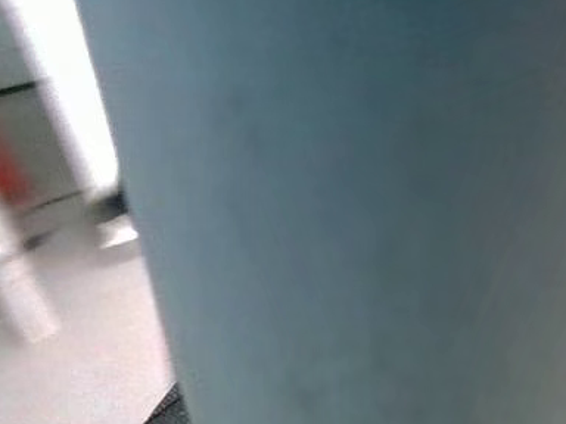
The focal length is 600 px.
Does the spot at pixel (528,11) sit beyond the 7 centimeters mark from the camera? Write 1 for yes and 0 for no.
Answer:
0
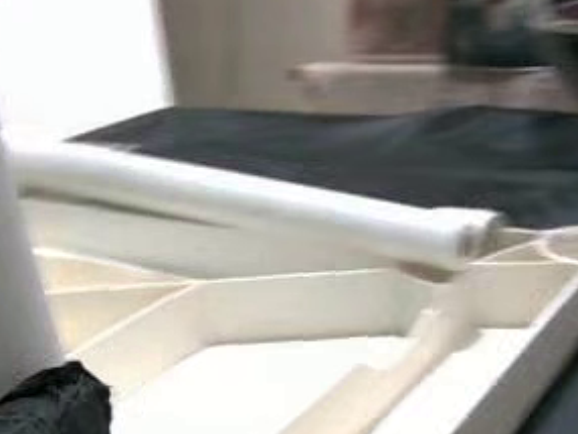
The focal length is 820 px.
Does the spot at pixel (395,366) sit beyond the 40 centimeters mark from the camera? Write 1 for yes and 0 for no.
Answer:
0
